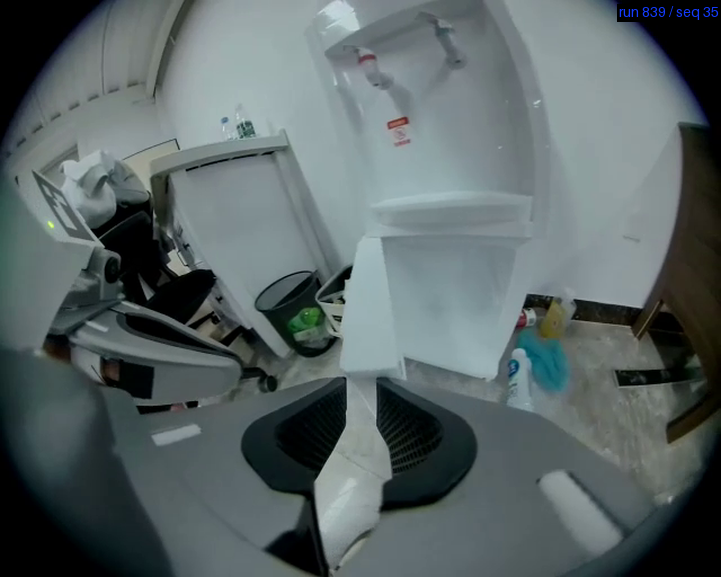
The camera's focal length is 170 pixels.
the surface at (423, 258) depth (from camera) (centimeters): 27.6
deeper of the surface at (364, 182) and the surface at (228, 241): surface at (228, 241)
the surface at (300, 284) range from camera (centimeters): 74.8
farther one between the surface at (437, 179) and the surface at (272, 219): surface at (272, 219)
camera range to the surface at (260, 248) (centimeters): 57.1
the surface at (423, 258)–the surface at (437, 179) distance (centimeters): 12.6
